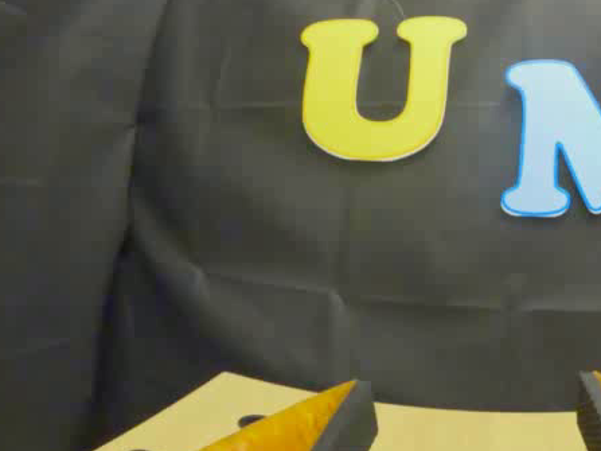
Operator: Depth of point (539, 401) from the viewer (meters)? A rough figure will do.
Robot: 0.70 m.
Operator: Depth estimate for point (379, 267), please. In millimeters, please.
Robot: 843 mm.
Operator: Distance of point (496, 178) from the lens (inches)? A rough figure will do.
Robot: 29 in.
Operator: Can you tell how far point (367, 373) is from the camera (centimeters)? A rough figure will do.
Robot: 85 cm.
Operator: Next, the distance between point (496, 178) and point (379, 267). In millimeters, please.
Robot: 304 mm.
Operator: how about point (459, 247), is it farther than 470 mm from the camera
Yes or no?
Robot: Yes.
